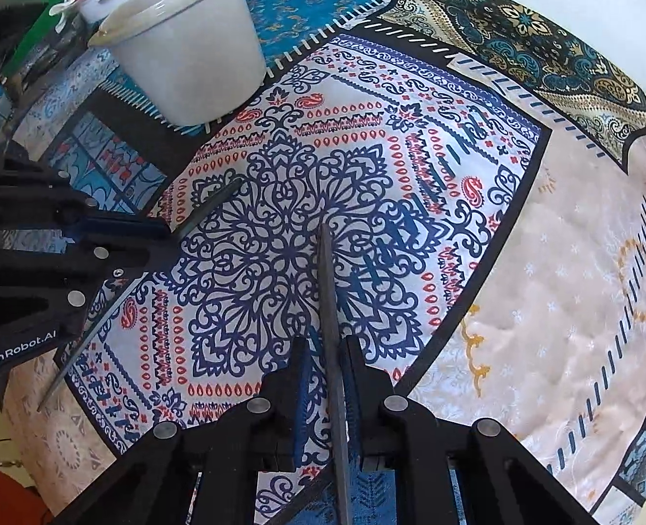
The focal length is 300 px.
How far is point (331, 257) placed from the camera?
138 millimetres

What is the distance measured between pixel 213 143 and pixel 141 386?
0.149m

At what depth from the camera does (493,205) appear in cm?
13.8

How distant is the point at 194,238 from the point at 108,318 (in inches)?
2.99

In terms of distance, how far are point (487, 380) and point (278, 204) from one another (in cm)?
13.4

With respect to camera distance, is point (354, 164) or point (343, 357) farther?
point (354, 164)

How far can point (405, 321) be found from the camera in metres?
0.128

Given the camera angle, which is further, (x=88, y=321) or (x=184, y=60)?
(x=88, y=321)

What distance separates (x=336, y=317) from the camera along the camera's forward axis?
0.427 feet

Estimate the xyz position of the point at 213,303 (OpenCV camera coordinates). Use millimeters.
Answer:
(-54, 20, 140)

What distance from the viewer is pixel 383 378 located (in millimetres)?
91

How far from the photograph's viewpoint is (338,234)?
14.3 centimetres

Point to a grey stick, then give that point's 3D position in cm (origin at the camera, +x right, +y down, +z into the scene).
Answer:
(328,286), at (0.2, 1.1, 13.3)

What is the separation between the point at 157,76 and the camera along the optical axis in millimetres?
129

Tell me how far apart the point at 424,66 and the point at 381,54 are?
3.2 centimetres

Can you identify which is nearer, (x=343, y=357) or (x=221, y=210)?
(x=343, y=357)

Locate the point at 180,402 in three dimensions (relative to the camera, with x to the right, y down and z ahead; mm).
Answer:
(-72, 70, 128)

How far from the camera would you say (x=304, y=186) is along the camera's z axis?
15.2 cm
